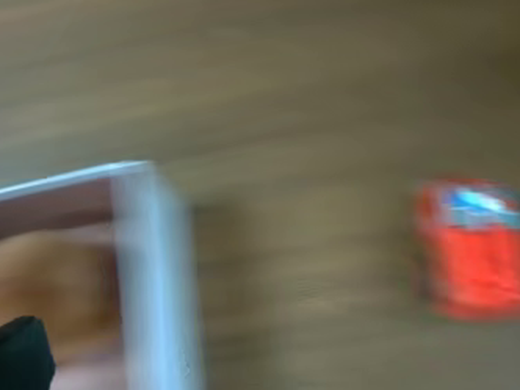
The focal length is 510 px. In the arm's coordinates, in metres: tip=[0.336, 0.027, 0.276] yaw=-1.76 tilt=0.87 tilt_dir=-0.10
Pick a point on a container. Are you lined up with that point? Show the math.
Container: at (115, 198)
Where the gripper would land if lowered straight down: (335, 380)
Gap right in the picture ≈ -0.159 m
Gap up in the picture ≈ 0.122 m
Picture right, in the arm's axes = (cos(yaw), sin(yaw)) = (cos(-1.76), sin(-1.76)) = (-0.188, -0.982)
Picture up, in the arm's axes = (-sin(yaw), cos(yaw)) = (0.982, -0.188)
Move = gap right × picture right + gap up × picture up = -0.159 × (-0.188, -0.982) + 0.122 × (0.982, -0.188) = (0.150, 0.133) m
Target = tip + move = (0.336, 0.027) + (0.150, 0.133) = (0.486, 0.160) m
Length of the move = √(0.150² + 0.133²) = 0.200 m
Lined up (within 0.02 m)? 0.200 ≥ 0.02, so no
